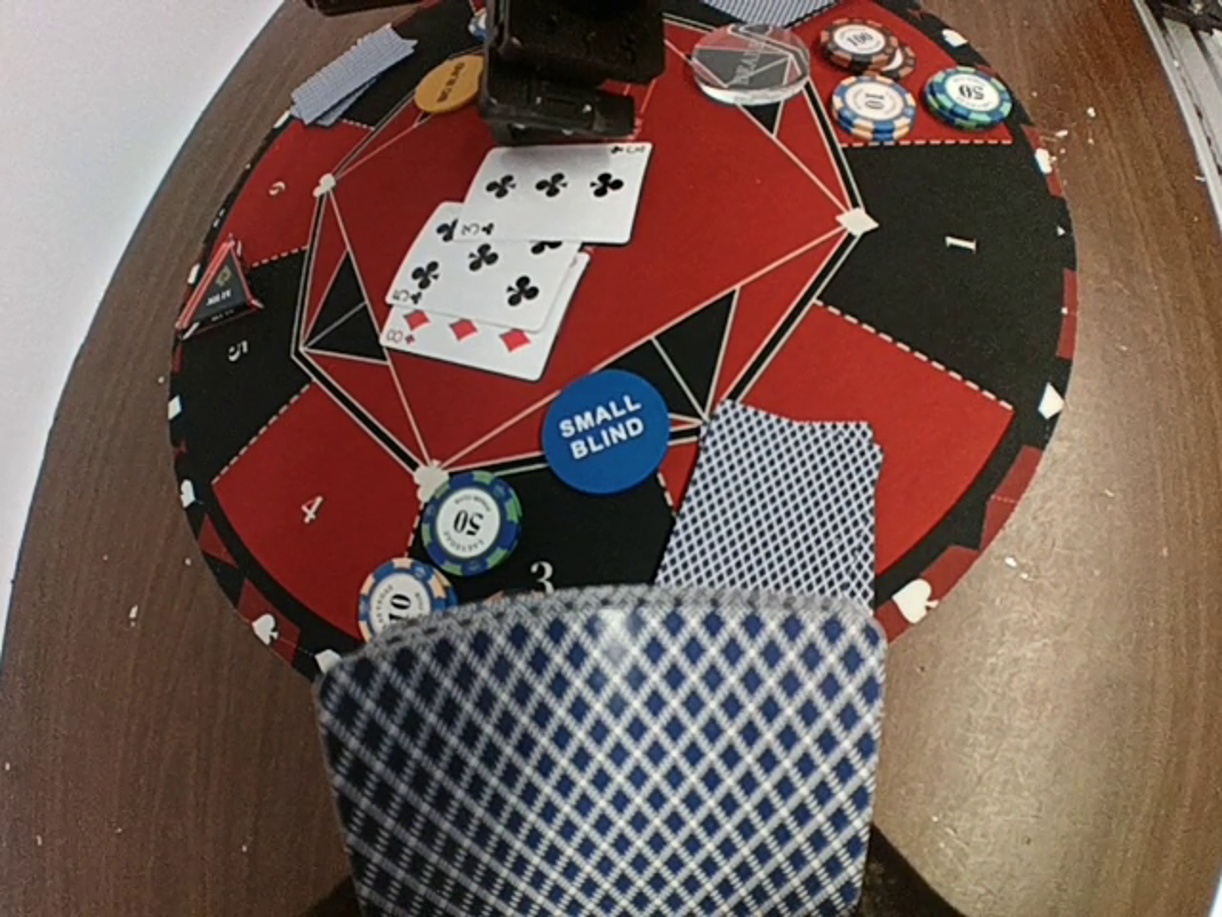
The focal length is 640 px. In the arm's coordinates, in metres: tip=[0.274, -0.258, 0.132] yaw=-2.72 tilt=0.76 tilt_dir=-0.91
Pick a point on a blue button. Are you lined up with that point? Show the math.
Blue button: pixel (608, 421)
Going straight down, the gripper lands at: (635, 811)
Offset right in the picture ≈ -0.035 m
Offset up in the picture ≈ 0.114 m
Picture right, in the arm's axes = (cos(yaw), sin(yaw)) = (cos(-2.72), sin(-2.72)) = (-0.912, -0.409)
Picture up, in the arm's axes = (-sin(yaw), cos(yaw)) = (0.409, -0.912)
Move = offset right * picture right + offset up * picture up = -0.035 * (-0.912, -0.409) + 0.114 * (0.409, -0.912) = (0.079, -0.090) m
Goal = tip + move = (0.274, -0.258) + (0.079, -0.090) = (0.353, -0.348) m
Distance to move = sqrt(0.079^2 + (-0.090)^2) = 0.120 m
Lined up (within 0.02 m)? 0.120 >= 0.02, so no
